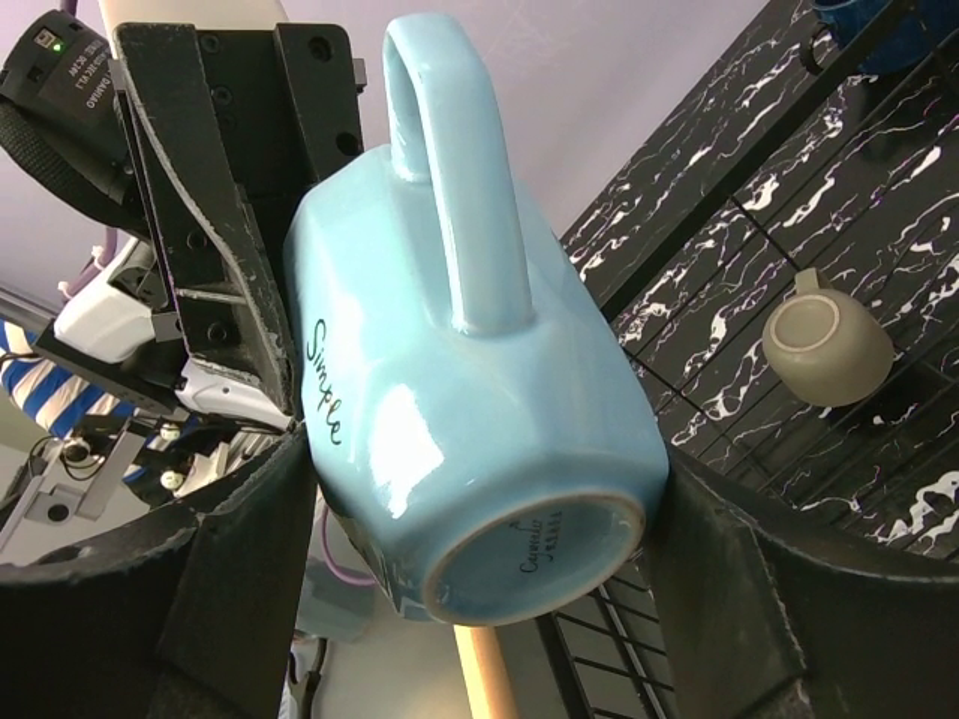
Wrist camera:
To fit around the light blue mug at <487, 448>, the fingers should spread 6.3 cm.
The breadth of the beige handled mug at <827, 348> is about 7.4 cm.
The z-distance from the camera to the light blue mug at <487, 448> is 9.9 cm.
From one end to the other, the light blue mug at <487, 448> is roughly 11.4 cm.
The direct distance between the beige handled mug at <827, 348> and the light blue mug at <487, 448> works out to 31.0 cm.
